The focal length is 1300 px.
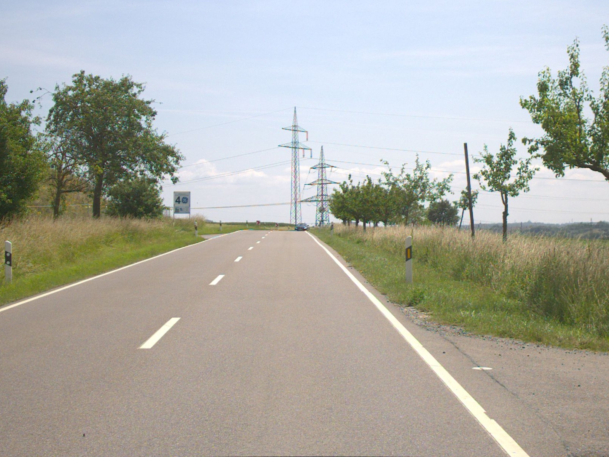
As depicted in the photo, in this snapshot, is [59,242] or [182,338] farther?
[59,242]

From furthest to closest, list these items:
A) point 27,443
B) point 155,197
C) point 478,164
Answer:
point 155,197
point 478,164
point 27,443

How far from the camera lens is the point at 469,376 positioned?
12322mm

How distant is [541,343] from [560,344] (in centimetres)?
26

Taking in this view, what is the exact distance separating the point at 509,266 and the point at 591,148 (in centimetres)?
540

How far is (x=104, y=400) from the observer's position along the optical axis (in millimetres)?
10539

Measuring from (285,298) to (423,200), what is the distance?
132 ft

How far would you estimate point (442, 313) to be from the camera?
19.6 metres

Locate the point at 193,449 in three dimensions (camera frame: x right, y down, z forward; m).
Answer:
(-0.72, 1.42, 8.46)

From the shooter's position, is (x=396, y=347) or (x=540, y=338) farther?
(x=540, y=338)

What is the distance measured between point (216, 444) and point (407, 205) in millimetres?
64823

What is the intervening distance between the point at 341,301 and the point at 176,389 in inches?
426

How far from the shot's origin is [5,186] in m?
38.9

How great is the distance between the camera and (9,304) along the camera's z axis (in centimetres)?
2195

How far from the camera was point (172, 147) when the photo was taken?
62.4m

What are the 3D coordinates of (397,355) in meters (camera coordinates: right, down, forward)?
(0.99, 1.35, 13.96)

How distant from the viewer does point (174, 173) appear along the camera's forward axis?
203 feet

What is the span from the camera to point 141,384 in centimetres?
1148

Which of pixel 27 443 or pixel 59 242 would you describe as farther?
pixel 59 242

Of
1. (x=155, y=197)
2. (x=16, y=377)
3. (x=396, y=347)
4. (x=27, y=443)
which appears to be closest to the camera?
(x=27, y=443)

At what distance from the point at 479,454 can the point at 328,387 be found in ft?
10.5

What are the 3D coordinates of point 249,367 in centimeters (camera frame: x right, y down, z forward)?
(-53, 134, 1273)

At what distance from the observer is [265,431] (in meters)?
9.10
